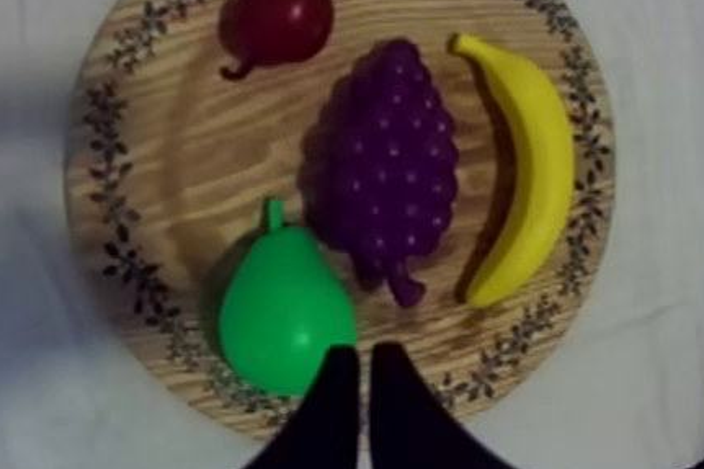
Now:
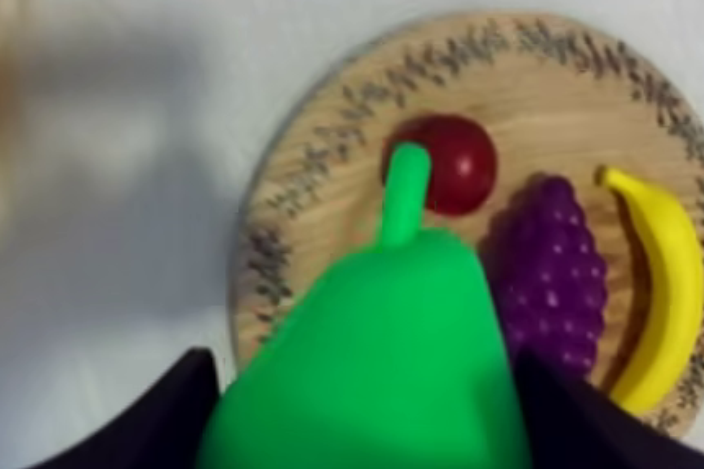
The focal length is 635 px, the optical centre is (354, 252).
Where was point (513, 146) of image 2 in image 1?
[357, 11]
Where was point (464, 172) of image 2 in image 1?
[295, 16]
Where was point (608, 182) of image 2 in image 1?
[460, 47]
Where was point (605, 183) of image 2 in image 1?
[457, 50]
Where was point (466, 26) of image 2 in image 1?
out of view
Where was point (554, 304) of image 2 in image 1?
[395, 154]
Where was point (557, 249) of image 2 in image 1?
[397, 99]
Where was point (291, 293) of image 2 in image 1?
[125, 149]
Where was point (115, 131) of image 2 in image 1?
out of view
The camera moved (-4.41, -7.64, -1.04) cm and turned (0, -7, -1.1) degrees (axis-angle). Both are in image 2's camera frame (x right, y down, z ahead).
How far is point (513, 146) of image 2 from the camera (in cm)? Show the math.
Match in image 1: (357, 11)
Lens distortion: too large to triangulate
Estimated depth ≈ 34.8 cm
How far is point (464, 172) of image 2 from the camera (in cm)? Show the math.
Match in image 1: (295, 16)
Lens distortion: too large to triangulate
Estimated depth ≈ 29.8 cm
